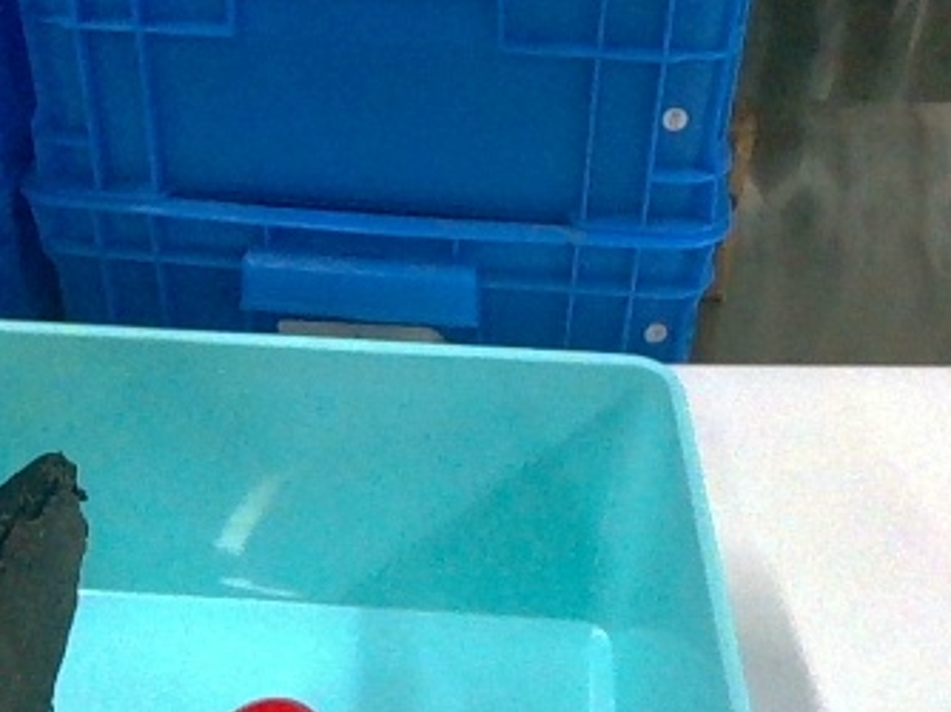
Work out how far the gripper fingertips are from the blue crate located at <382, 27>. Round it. About 37 cm from the blue crate located at <382, 27>.
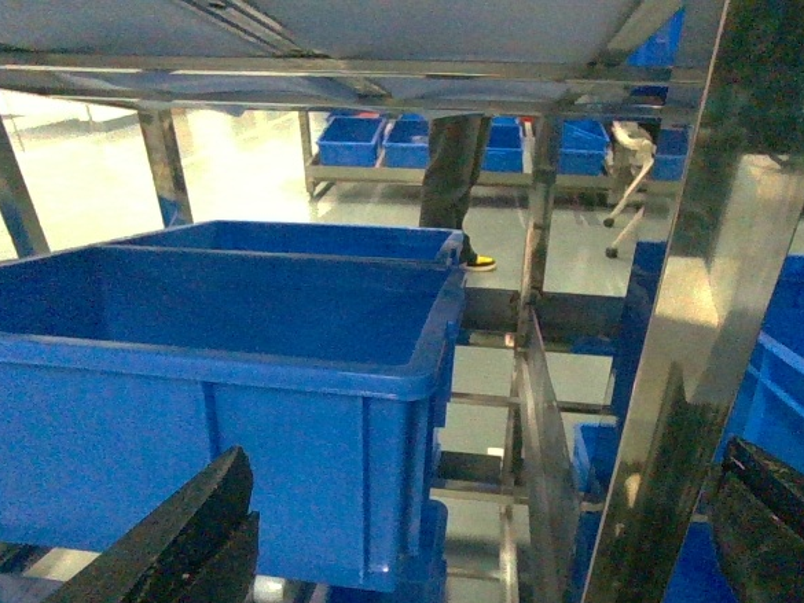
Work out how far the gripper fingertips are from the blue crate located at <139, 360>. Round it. About 29 cm from the blue crate located at <139, 360>.
